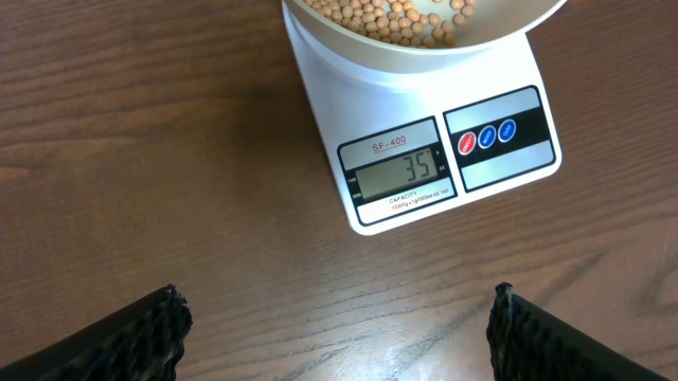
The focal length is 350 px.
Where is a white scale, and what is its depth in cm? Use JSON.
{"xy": [441, 138], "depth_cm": 22.4}
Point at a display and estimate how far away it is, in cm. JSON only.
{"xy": [408, 169], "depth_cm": 22.3}
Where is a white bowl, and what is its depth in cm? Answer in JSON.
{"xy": [363, 49], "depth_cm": 15.2}
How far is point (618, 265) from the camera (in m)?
0.244
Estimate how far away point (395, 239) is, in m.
0.238
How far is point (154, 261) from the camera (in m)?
0.230
